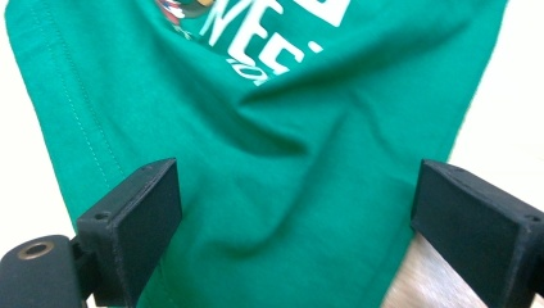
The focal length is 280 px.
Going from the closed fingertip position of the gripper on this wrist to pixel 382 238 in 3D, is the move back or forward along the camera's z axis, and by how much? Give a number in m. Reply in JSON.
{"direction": "back", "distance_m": 0.018}

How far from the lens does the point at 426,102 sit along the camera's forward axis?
0.11 metres

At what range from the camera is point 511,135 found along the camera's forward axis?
0.12m

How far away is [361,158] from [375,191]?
0.046 feet

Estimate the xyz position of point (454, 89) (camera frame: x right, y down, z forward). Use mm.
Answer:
(74, -26, 112)

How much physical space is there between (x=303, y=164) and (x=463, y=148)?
2.26 inches

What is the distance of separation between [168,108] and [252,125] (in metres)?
0.04

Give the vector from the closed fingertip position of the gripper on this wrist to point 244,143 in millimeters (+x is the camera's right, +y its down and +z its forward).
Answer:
(-20, -11, 5)

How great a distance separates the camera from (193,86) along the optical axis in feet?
0.43

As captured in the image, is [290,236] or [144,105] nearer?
[290,236]

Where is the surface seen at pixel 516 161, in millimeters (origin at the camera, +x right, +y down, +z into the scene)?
(98, 3, 111)

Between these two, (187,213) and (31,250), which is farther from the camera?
(187,213)

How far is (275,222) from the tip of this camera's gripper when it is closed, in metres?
0.02

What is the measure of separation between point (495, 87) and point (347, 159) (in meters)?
0.07

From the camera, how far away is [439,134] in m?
0.10

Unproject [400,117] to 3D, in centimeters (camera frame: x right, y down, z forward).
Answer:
(5.2, -1.4, 11.1)

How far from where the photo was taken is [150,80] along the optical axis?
0.14 metres

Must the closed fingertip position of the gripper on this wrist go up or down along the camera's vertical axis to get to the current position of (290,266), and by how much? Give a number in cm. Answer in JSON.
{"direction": "down", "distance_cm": 3.2}

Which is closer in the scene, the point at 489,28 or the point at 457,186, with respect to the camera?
the point at 457,186

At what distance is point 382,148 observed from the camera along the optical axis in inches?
4.18

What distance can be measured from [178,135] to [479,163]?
0.12m

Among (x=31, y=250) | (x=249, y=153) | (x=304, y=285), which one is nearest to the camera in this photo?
(x=31, y=250)

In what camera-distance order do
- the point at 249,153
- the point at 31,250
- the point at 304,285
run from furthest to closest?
the point at 249,153, the point at 304,285, the point at 31,250

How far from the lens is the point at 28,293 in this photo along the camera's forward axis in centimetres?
4.7

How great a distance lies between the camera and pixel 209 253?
0.10 m

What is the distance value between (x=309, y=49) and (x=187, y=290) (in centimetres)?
10.9

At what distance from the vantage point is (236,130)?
4.71 inches
